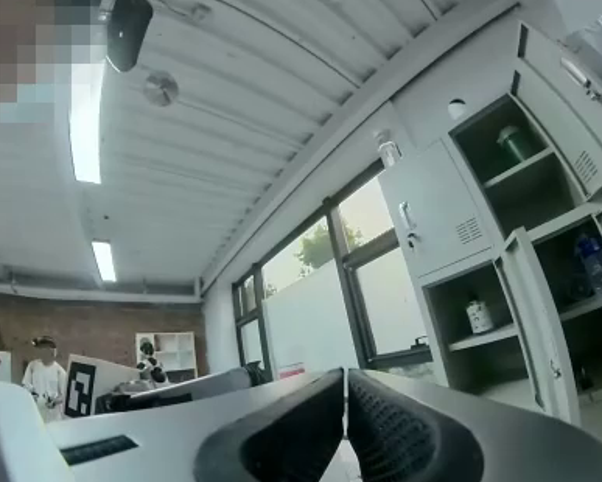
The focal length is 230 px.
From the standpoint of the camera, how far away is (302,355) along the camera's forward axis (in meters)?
2.356

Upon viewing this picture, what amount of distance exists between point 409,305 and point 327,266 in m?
0.935

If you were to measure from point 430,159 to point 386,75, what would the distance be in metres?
1.071

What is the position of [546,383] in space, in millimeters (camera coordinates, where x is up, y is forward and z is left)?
(-293, 267, -492)

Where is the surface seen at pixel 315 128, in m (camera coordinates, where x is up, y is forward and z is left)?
(0.940, 1.880, -0.093)

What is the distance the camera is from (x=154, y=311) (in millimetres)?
4076

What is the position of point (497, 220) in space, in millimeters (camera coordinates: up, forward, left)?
(69, 514, -539)

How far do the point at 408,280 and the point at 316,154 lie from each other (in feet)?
4.032

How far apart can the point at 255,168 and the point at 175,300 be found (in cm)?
326.0

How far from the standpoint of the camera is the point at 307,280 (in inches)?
96.97

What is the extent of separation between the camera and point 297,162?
2.083 m

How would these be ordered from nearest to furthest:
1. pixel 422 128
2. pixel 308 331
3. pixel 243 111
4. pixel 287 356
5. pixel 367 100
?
pixel 422 128 < pixel 367 100 < pixel 243 111 < pixel 308 331 < pixel 287 356

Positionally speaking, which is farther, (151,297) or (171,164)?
(151,297)

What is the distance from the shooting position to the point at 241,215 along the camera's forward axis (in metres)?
2.885

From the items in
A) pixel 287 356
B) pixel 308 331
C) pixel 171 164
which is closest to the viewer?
pixel 171 164

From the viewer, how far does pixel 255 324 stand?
3.339 m

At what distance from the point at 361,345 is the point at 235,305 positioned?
2860 mm

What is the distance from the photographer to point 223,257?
11.476ft

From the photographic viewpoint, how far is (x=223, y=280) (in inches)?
157.80

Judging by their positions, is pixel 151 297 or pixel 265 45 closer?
pixel 265 45

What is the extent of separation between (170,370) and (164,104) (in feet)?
13.861

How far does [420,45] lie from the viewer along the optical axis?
1147mm

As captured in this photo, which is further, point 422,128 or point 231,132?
point 231,132
